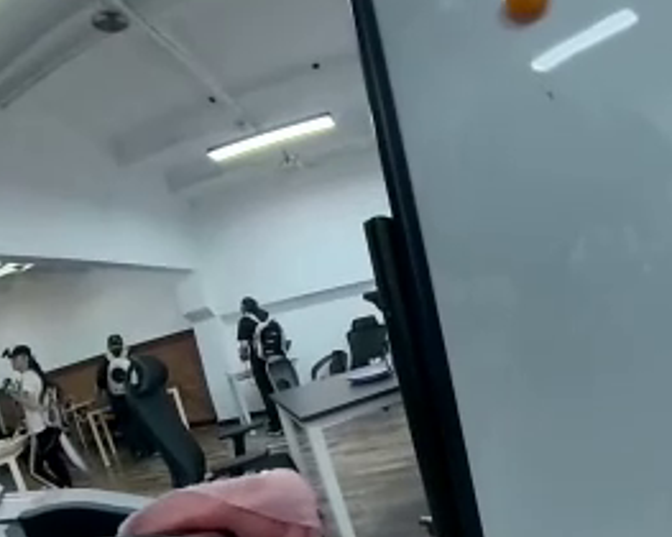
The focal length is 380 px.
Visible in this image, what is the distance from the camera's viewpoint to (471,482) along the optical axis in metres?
0.255

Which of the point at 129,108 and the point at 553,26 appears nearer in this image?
the point at 553,26

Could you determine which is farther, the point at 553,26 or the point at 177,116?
the point at 177,116

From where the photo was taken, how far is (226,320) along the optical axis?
5.128 m

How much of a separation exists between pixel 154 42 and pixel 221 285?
9.721 ft

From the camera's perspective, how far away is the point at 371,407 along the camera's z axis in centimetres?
151.4

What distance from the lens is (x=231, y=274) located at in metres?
5.169

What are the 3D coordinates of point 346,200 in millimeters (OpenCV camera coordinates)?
(116, -842, 4937)

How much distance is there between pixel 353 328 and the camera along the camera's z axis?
15.712 feet

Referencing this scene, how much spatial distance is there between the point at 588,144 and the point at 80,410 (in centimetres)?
640.1

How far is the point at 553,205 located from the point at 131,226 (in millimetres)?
4883

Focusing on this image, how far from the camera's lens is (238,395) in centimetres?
484.3

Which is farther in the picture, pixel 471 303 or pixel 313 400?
pixel 313 400

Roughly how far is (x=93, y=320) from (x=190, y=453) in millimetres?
4540

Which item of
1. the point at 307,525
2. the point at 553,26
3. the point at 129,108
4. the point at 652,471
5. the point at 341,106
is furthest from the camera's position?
the point at 341,106

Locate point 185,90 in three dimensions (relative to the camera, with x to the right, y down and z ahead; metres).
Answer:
(-1.483, -1.734, 3.780)

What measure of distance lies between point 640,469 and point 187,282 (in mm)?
5503

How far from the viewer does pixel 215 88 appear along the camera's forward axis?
370.7 cm

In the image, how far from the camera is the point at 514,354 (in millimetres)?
238

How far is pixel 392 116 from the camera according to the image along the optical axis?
294 millimetres

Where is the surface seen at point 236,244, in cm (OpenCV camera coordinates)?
(-128.6, -32.8, 518.7)

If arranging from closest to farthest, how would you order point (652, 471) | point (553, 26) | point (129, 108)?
point (652, 471) < point (553, 26) < point (129, 108)

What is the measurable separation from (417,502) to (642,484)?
2.053 m
